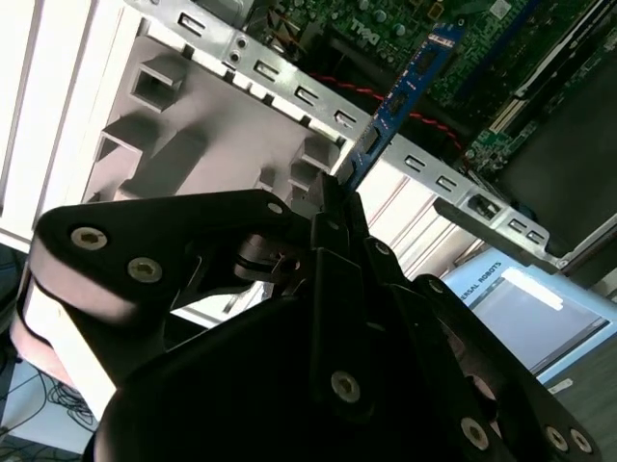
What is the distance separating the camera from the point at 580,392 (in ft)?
6.222

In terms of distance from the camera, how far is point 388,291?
0.103 meters

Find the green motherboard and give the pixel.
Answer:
(386, 29)

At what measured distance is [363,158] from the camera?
0.155 metres

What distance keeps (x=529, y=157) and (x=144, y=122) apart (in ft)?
1.167

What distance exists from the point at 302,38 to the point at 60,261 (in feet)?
0.829

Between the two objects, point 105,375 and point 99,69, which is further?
point 99,69

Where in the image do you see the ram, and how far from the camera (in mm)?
(405,91), 144 mm

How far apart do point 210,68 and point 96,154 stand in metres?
0.125

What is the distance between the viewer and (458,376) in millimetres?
81

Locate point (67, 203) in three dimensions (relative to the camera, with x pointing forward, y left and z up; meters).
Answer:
(0.411, 0.260, 0.027)

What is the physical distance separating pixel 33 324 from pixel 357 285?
0.242 ft

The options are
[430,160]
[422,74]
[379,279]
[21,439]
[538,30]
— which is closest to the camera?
[379,279]

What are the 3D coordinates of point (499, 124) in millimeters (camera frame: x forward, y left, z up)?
(328, -166, 90)

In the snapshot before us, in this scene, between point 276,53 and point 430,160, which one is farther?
point 430,160

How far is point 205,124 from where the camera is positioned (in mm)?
358

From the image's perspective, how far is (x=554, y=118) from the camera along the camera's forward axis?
0.333m

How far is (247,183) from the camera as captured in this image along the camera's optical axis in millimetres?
389

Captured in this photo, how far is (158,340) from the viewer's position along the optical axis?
0.245 ft
